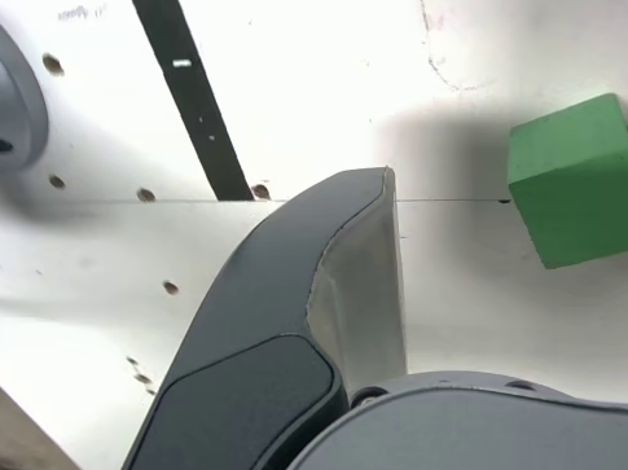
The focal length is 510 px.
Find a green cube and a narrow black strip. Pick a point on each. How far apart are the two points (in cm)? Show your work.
Green cube: pixel (575, 174), depth ≈ 15.6 cm
Narrow black strip: pixel (192, 89), depth ≈ 21.2 cm
Difference in the image plane ≈ 14.6 cm
Depth difference = 21.2 − 15.6 = 5.6 cm
Straight-line distance = √(difference in the image plane² + depth difference²) = √(14.6² + 5.6²) = 15.6 cm
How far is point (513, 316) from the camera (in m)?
0.26
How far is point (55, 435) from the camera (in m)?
0.47
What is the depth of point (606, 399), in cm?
29.4
